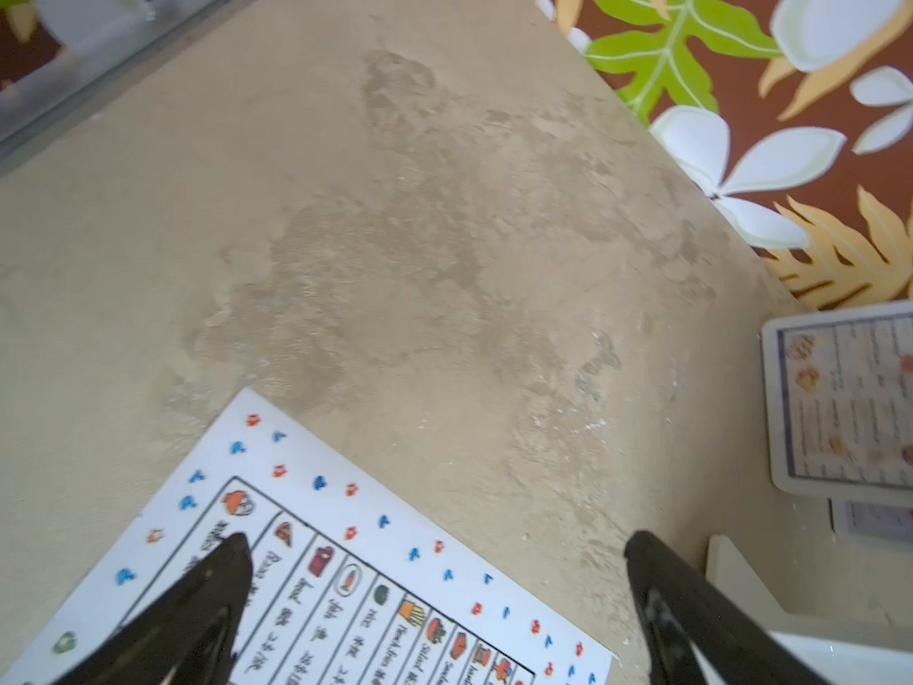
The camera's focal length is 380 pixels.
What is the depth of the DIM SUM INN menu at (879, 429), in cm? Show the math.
Real size ≈ 16.6 cm
Edge pixels: (879, 305), (879, 503)
Size in pixels = 503 − 305 = 198 px
Distance = focal length × real size ÷ size in pixels = 380 × 16.6 ÷ 198 = 31.9 cm
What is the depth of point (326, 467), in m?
0.217
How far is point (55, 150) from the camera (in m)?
0.195
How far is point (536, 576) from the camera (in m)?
0.257
